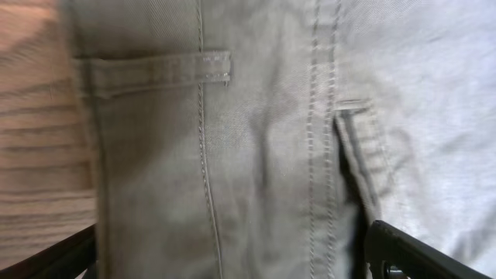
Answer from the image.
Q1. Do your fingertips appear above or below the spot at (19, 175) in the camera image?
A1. Below.

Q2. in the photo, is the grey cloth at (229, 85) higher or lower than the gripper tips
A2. Higher.

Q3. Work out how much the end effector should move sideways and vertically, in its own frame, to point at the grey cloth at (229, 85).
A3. Left: 0.8 cm, then up: 4.5 cm.

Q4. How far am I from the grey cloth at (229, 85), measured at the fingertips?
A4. 6.1 cm.

